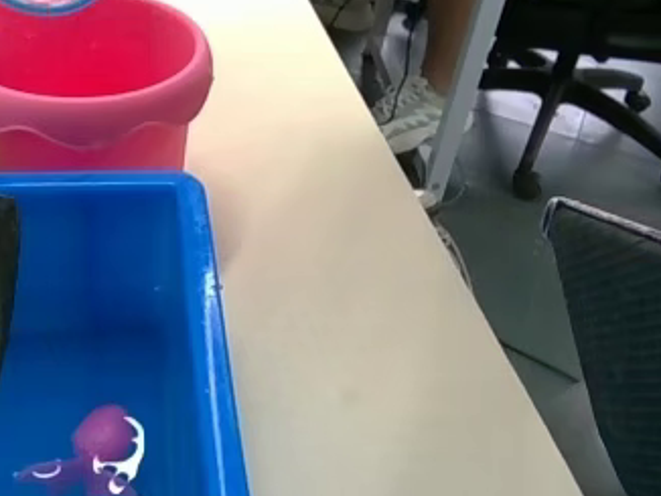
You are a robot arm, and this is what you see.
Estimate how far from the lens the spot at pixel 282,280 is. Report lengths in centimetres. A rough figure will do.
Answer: 36 centimetres, roughly.
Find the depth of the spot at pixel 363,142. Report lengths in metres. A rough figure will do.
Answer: 0.46 metres or so.
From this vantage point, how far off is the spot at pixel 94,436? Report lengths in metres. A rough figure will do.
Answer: Approximately 0.24 metres.
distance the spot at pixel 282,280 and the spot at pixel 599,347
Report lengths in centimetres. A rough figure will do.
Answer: Straight line: 28 centimetres.
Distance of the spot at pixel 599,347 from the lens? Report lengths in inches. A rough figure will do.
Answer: Roughly 4 inches from the viewpoint.
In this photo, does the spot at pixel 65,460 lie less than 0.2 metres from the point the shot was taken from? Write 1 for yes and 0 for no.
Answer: 0
